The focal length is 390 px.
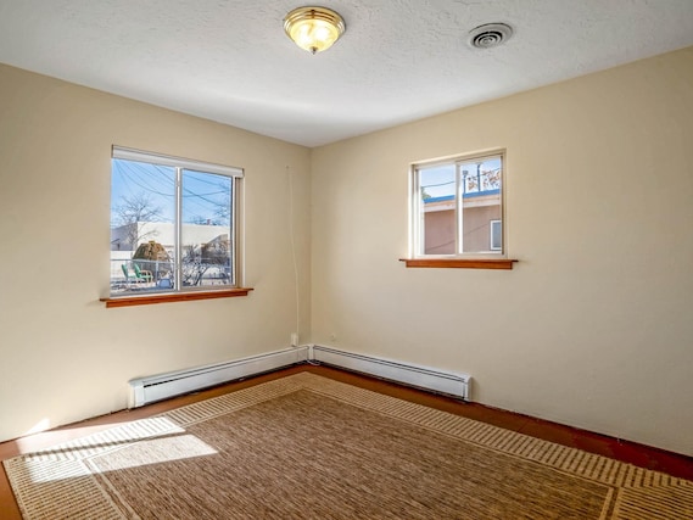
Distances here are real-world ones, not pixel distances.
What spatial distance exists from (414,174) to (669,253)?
1966mm

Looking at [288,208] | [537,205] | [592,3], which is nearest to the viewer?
[592,3]

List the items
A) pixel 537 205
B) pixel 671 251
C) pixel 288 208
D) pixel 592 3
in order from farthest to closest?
pixel 288 208, pixel 537 205, pixel 671 251, pixel 592 3

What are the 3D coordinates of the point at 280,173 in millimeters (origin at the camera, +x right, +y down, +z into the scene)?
(-701, -924, 4112)

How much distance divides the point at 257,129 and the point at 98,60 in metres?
1.53

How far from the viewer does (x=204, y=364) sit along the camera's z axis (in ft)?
11.3

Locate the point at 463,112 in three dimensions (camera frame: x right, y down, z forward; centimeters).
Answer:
(97, -122, 320)

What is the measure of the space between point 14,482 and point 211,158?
261 centimetres

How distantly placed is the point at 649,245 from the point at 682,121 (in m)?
0.75

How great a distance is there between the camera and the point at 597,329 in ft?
8.47

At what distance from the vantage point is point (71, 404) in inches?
107

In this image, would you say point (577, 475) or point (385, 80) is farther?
point (385, 80)

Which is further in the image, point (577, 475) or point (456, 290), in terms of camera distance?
point (456, 290)

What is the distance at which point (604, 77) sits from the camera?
255 centimetres

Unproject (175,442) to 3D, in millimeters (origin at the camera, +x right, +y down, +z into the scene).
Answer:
(-1068, 1144, 2410)

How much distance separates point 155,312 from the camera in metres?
3.14

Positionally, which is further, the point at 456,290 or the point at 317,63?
the point at 456,290

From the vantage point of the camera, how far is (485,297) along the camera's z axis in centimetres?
309

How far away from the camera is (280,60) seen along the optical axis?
2.40 m

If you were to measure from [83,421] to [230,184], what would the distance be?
228 cm

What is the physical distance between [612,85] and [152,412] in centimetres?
393

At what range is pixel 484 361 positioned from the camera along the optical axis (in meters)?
3.10

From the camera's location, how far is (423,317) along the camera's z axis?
348 centimetres
